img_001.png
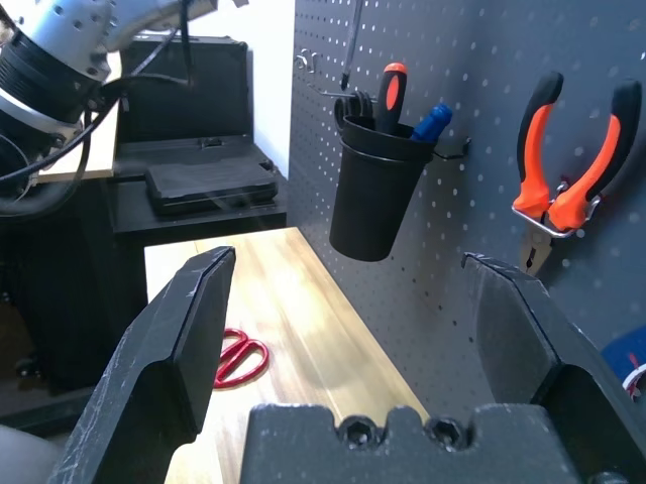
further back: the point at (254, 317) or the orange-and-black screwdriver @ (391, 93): The point at (254, 317)
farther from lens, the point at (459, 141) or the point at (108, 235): The point at (108, 235)
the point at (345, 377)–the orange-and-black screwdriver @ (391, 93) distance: 33.4 cm
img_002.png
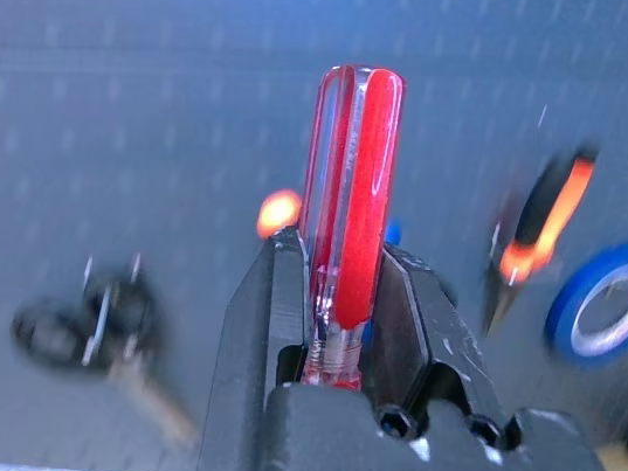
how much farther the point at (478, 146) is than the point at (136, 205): 4.3 cm
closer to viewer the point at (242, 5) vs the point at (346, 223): The point at (346, 223)
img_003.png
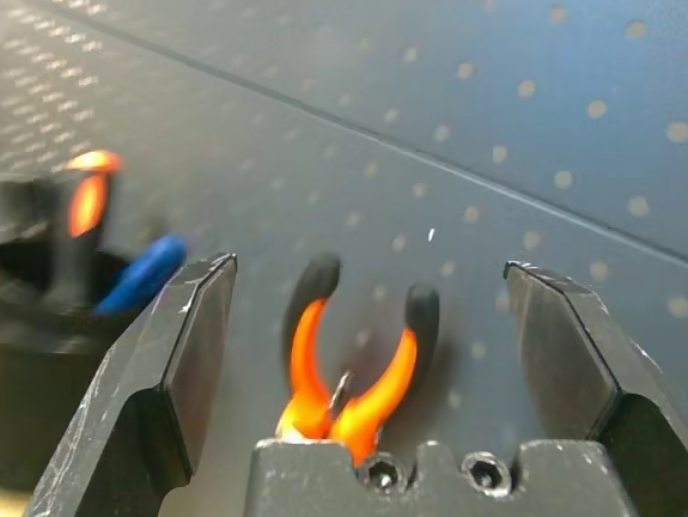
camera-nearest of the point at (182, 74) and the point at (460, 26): The point at (460, 26)
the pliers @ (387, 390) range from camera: 19.4 cm
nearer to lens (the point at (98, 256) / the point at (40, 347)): The point at (40, 347)
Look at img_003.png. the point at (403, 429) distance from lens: 22.2 cm
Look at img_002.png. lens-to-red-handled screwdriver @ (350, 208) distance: 10.8 cm
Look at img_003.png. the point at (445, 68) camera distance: 19.2 cm
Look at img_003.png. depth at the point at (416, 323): 17.8 cm
